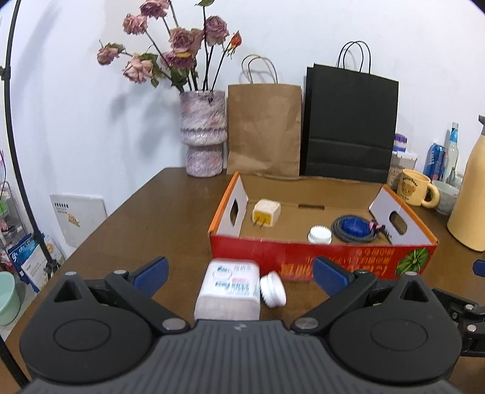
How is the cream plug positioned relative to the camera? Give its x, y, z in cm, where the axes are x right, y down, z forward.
(4.4, 2.0, 39.4)
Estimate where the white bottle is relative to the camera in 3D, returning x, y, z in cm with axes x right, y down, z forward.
(-1.3, 9.0, 22.2)
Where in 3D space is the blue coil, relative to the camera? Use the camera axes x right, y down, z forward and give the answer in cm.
(20.3, 4.8, 36.8)
